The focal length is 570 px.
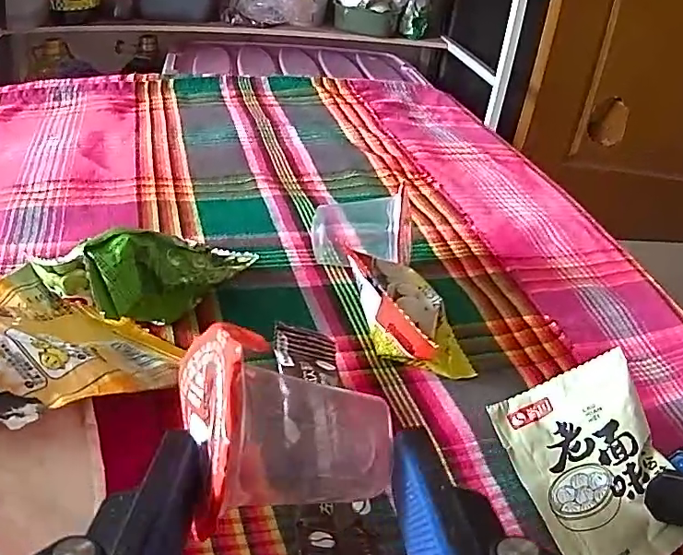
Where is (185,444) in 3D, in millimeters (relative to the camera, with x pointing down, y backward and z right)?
(31, -98, -28)

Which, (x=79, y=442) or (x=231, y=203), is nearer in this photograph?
(x=79, y=442)

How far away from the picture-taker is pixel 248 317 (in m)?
0.23

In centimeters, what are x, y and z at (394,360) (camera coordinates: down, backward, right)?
(3.3, -22.2, 2.1)

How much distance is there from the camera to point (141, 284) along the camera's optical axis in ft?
0.65

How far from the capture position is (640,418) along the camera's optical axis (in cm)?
17.4

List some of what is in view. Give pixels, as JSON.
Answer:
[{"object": "clear cup", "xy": [301, 438]}]

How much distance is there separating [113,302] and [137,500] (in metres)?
0.12

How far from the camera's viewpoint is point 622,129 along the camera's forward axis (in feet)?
3.91

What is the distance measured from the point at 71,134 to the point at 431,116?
0.27 metres

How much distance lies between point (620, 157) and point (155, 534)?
1403 mm

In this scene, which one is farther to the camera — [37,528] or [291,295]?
[291,295]

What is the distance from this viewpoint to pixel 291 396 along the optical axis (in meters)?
0.11

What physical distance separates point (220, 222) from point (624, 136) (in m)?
1.23

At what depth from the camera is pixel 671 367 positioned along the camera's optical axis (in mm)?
244

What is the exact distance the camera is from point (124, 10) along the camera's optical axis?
1047 millimetres

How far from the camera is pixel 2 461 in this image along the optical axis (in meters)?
0.12

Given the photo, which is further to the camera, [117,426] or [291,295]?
[291,295]
